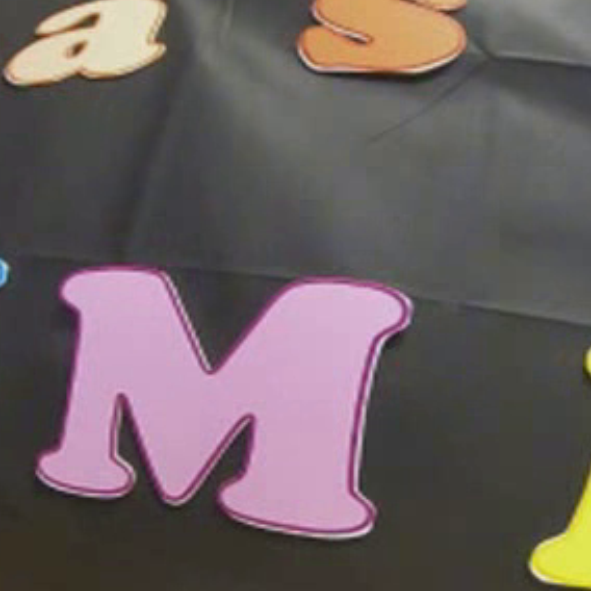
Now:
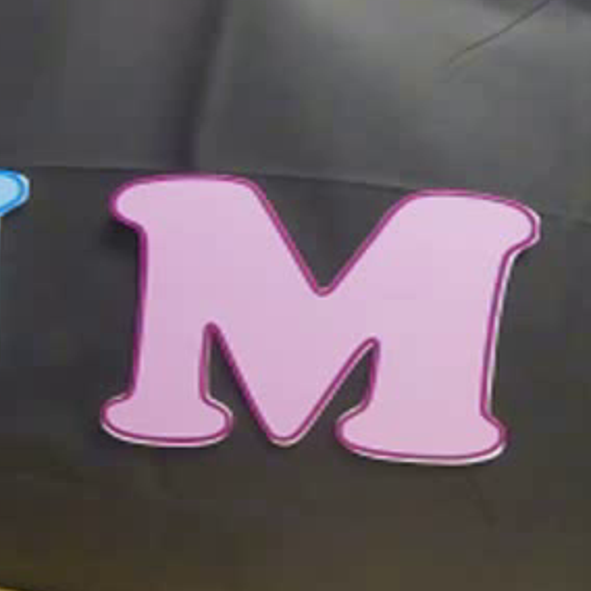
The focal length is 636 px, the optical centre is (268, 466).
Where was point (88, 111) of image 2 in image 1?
[58, 208]
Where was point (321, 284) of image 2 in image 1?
[210, 363]
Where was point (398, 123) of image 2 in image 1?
[296, 216]
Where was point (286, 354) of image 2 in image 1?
[178, 424]
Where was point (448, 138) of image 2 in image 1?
[340, 227]
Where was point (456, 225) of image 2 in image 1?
[331, 311]
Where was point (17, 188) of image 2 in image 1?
[0, 272]
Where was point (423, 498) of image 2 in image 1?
[305, 568]
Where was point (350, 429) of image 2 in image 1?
[228, 495]
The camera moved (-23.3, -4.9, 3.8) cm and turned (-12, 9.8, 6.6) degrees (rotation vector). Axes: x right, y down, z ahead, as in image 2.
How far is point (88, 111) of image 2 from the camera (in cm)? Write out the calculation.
In image 1: (58, 208)
Lens distortion: too large to triangulate
Depth ≈ 49.8 cm
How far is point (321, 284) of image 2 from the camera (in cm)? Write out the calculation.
In image 1: (210, 363)
Lens distortion: too large to triangulate
Depth ≈ 55.4 cm
